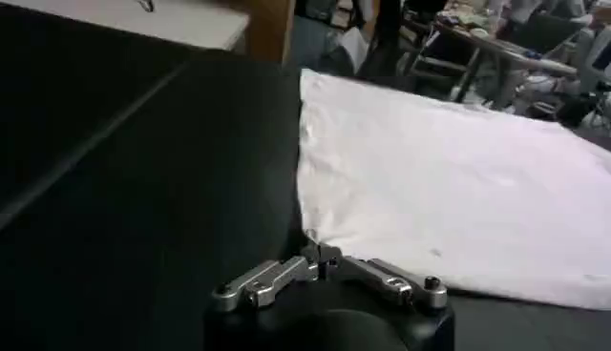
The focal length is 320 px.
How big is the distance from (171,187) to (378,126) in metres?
0.32

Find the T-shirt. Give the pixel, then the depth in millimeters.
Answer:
(449, 181), 388 millimeters

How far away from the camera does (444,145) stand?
0.47m

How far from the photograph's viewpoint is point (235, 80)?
20.45 inches

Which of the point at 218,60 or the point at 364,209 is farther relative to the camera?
the point at 218,60

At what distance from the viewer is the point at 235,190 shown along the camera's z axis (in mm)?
297

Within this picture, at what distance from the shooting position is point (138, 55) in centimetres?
51.5

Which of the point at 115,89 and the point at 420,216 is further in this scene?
the point at 115,89

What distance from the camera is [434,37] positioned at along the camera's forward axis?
2150 millimetres

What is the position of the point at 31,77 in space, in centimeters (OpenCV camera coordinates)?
(-33.2, -12.0, 38.3)

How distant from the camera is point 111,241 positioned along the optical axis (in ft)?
0.73

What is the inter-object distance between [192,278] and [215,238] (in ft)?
0.12

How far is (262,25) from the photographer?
110.8 cm

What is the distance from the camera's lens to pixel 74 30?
1.793ft

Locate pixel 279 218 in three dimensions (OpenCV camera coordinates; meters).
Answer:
(-0.021, 0.038, 0.279)

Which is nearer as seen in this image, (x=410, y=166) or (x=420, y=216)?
(x=420, y=216)

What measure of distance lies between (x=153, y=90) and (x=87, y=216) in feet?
0.81

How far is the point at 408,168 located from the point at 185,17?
750mm
